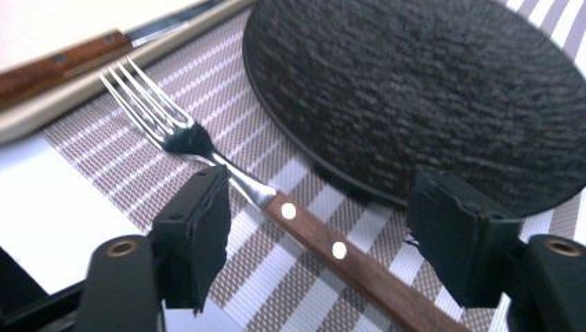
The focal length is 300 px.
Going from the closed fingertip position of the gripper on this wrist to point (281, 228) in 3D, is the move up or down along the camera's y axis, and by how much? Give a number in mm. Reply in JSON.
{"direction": "down", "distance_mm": 23}

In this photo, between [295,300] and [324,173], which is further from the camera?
[324,173]

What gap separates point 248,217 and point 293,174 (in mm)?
33

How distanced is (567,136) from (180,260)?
21.5 centimetres

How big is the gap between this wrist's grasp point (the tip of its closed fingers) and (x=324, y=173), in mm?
47

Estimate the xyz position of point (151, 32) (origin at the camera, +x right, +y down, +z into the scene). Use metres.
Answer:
(-0.087, -0.082, 0.185)

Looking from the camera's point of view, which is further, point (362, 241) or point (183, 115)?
point (183, 115)

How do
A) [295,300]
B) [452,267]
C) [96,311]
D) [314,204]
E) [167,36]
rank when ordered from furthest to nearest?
[167,36] > [314,204] > [295,300] > [452,267] > [96,311]

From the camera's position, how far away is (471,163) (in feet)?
0.52

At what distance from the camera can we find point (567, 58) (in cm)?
20.6

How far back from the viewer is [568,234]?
6.36 inches

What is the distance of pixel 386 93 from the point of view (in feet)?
0.59

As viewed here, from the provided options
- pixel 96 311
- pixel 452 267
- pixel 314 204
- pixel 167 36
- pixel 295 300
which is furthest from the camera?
pixel 167 36

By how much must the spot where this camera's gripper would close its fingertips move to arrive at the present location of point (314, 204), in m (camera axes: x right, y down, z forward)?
(0.002, 0.012, 0.036)

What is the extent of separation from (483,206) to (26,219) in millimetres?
169

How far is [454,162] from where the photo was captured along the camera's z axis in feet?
0.51

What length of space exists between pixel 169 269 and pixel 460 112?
18.1 centimetres

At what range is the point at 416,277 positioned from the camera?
137mm

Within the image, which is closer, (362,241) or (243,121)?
(362,241)

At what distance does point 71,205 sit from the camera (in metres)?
0.13

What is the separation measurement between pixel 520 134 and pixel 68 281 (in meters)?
0.24

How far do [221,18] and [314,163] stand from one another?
12.6 centimetres

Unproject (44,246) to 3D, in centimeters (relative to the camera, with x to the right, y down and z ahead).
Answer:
(-10.2, 3.3, 12.3)

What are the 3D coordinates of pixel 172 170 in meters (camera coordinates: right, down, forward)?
(-0.059, 0.002, 0.148)

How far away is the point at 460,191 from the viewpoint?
0.08m

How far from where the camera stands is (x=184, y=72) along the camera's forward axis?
0.18m

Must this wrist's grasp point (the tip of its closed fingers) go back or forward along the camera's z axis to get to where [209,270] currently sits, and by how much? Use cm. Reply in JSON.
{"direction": "back", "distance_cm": 3.5}
